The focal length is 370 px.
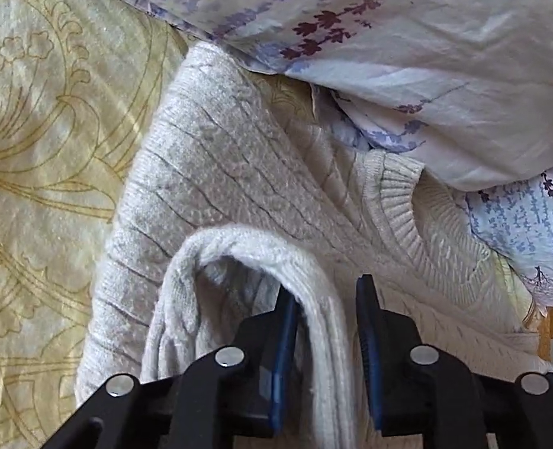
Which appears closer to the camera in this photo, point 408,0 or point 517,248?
point 408,0

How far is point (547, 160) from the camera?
20.5 centimetres

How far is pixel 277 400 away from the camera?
71 mm

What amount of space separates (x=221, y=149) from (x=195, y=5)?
0.191 feet

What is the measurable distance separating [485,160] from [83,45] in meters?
0.22

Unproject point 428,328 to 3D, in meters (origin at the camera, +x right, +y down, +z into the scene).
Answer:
(0.073, 0.052, 0.163)

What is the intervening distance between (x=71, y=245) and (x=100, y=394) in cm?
5.4

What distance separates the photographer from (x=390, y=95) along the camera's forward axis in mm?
147

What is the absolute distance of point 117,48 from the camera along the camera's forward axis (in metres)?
0.12

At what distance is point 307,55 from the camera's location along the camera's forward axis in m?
0.14

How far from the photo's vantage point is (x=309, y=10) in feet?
0.36

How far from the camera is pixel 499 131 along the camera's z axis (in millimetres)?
159

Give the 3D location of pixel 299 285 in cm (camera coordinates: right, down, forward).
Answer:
(0.6, 1.7, 10.0)

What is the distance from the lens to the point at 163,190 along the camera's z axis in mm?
110

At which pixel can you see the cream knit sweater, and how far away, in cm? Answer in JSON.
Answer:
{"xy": [237, 180], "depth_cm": 12.6}

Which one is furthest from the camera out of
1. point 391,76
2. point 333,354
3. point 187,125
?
point 391,76

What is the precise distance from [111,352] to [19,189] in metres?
0.06
